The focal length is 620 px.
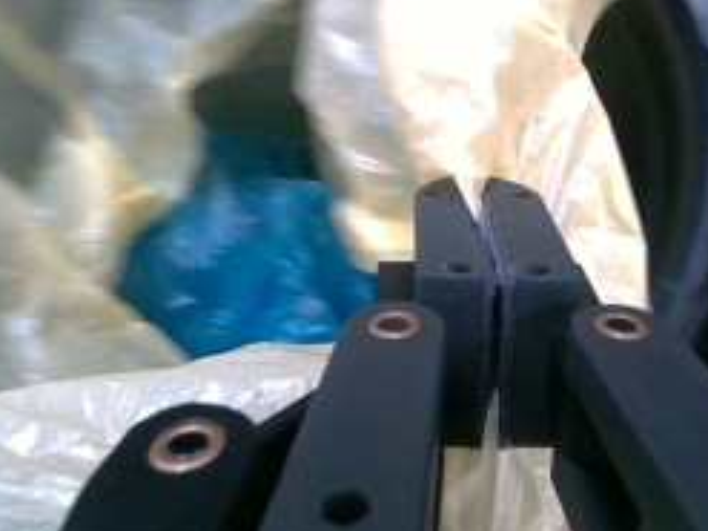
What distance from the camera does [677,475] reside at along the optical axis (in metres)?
0.052

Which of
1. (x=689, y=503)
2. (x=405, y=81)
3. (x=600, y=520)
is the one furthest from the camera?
(x=405, y=81)

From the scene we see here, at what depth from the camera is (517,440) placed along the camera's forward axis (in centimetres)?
8.7

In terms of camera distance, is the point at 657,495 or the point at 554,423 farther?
the point at 554,423

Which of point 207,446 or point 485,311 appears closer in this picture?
point 207,446

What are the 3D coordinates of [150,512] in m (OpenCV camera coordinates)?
(-0.017, 0.021, 0.055)

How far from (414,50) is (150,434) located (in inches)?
3.58

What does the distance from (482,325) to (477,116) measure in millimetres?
54

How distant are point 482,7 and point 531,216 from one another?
50mm

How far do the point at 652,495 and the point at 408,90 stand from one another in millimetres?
92

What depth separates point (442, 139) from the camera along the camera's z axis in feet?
0.401

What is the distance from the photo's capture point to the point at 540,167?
0.423ft

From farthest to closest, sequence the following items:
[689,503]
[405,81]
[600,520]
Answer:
1. [405,81]
2. [600,520]
3. [689,503]

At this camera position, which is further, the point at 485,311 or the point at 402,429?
the point at 485,311

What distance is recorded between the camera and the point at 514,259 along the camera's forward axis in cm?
8.7

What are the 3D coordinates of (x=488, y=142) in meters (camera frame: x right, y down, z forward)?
(0.027, -0.025, 0.123)

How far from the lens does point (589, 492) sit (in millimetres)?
73

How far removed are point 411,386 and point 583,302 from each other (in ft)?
0.104

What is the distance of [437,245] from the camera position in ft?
0.307

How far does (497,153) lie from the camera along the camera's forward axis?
125 mm

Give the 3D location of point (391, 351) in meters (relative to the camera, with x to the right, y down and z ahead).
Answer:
(0.005, 0.010, 0.073)

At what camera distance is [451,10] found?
0.406ft
